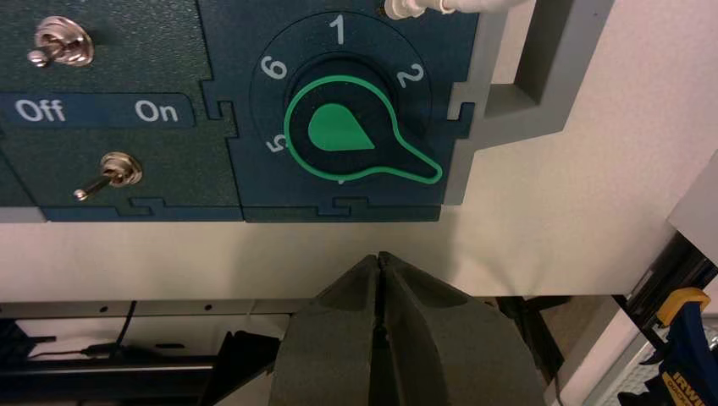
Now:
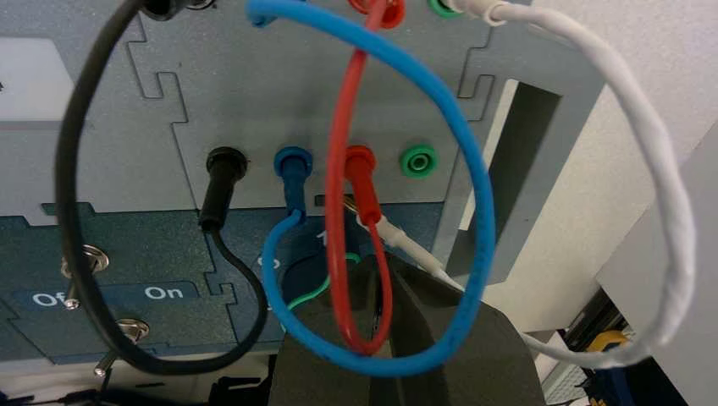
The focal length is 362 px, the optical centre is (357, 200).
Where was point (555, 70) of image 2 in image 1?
out of view
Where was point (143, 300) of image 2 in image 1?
[134, 122]
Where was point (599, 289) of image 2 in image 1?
[673, 236]
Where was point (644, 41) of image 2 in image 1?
out of view
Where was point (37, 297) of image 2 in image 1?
[21, 105]
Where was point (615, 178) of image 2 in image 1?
[698, 71]
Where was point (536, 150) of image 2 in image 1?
out of view
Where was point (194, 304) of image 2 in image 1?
[190, 134]
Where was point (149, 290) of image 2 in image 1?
[140, 106]
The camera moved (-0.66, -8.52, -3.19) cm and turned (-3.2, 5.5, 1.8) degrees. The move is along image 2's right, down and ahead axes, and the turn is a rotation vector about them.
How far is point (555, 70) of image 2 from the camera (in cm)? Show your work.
In image 1: out of view, so can't triangulate
Depth by eye: about 11.8 cm
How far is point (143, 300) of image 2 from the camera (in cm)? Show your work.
In image 1: (134, 122)
Lens distortion: small
Without the rotation = (134, 122) rotated by (3.2, -5.5, -1.8) degrees = (76, 103)
Shift in y = 103 - 300 = -197 px
Pixels from centre = 103 - 200 = -97 px
Depth = (focal length * move down - pixels from centre * move ahead) / shift = (362 * (-8.52) - (-97) * (-3.19)) / (-197) = (-3084.24 - 309.43) / (-197) = -3393.67 / (-197) = 17.2 cm
